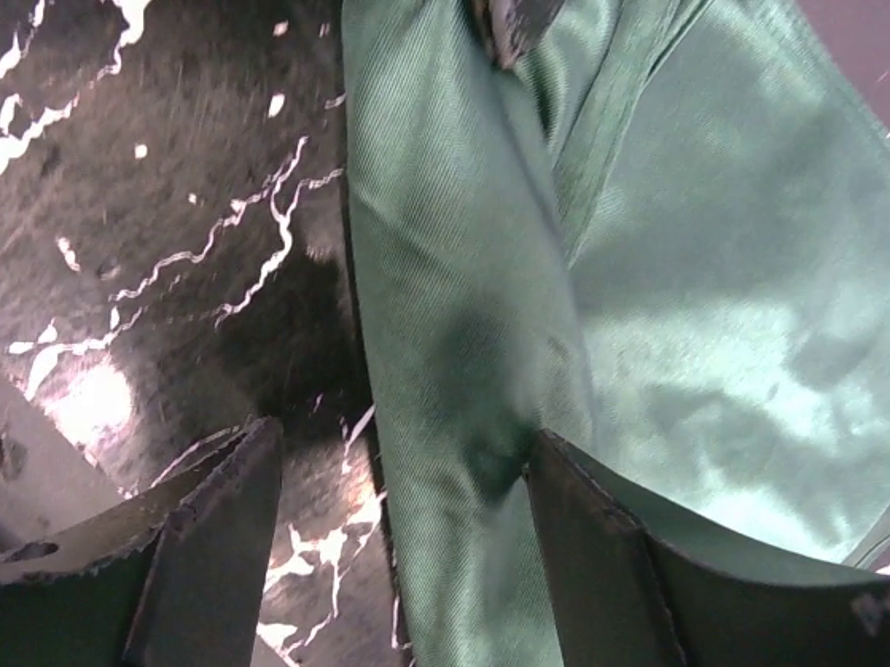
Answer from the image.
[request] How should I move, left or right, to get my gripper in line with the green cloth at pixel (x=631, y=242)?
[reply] right
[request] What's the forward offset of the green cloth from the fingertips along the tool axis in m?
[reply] 0.050
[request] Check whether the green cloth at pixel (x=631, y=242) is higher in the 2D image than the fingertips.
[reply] yes
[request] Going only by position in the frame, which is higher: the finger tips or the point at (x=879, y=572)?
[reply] the finger tips
